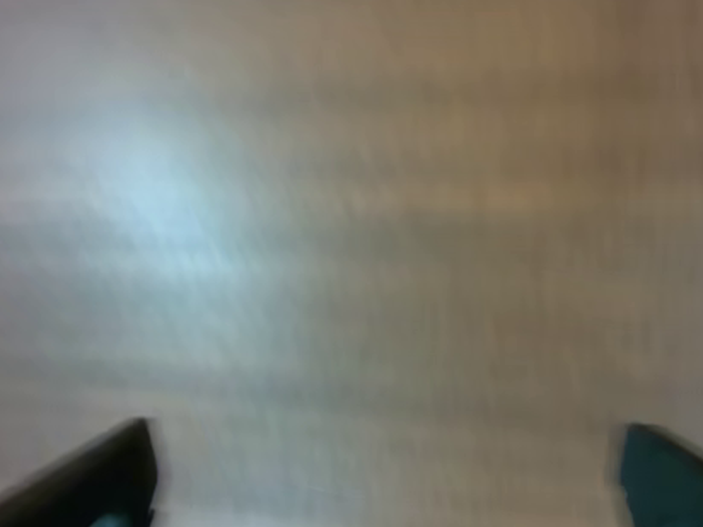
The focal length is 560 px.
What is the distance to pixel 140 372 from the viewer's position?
0.860 ft

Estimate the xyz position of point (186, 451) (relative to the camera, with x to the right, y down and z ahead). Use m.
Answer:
(-0.071, 0.082, 0.252)

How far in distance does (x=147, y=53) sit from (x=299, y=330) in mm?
156

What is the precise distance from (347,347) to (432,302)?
0.132ft

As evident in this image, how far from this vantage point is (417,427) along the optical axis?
0.221 metres

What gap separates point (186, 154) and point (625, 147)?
0.192 m

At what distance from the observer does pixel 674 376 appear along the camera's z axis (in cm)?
19.4

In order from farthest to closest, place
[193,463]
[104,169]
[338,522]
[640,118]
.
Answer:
[104,169] > [193,463] > [338,522] > [640,118]

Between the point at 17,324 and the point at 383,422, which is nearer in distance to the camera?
the point at 383,422

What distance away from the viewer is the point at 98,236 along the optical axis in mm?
275

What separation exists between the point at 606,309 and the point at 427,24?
0.140 metres

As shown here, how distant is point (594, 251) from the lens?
0.205 metres

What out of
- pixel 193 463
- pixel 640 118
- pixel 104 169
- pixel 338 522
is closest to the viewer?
pixel 640 118

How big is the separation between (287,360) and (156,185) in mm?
105

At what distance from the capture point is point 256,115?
0.833 feet

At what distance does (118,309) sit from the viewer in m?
0.268

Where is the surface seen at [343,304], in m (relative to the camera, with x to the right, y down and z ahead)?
(-0.003, 0.017, 0.235)

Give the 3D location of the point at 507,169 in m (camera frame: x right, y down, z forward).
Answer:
(0.063, -0.038, 0.218)

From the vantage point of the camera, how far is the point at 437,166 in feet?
0.743

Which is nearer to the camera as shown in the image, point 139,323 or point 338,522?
point 338,522

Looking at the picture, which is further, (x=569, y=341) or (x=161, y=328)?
(x=161, y=328)

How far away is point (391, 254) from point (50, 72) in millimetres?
204

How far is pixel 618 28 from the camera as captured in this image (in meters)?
0.208
